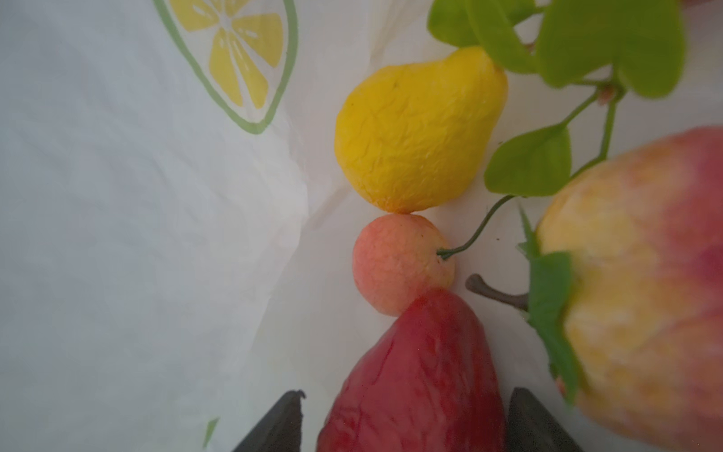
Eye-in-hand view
Depth of the red fruit located at (x=418, y=355) from the viewer, in centimeters? -> I'd say 8.5 cm.
What's the depth to the yellow pear located at (x=418, y=133), in centimeters? -> 9.1 cm from the camera.
camera distance: point (x=482, y=407) less than point (x=358, y=187)? Reply YES or NO. -> YES.
What's the camera's distance to point (x=381, y=392), in centimeters? -> About 8.1 cm from the camera.
